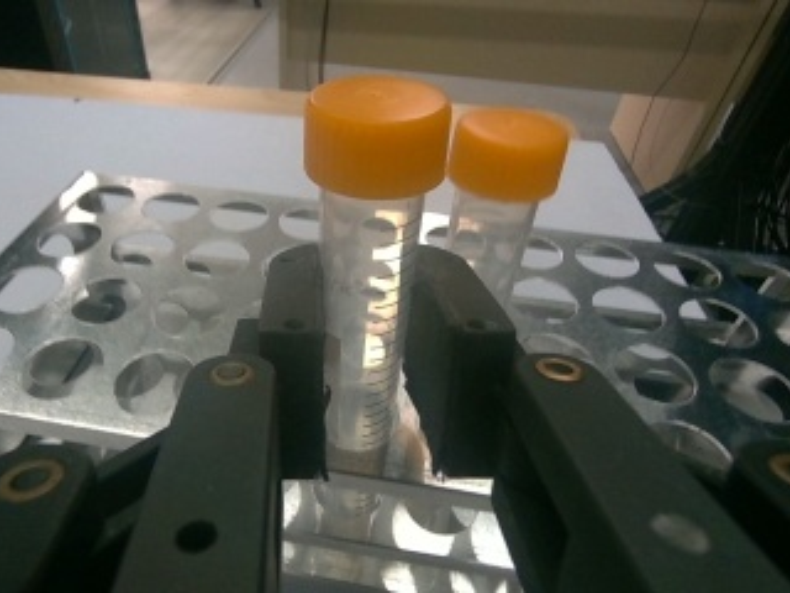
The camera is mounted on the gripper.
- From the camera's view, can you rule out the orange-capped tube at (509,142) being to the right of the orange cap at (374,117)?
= no
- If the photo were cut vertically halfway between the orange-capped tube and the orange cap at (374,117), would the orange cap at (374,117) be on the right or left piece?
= left
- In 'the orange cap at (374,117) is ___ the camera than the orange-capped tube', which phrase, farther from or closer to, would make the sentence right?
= closer to
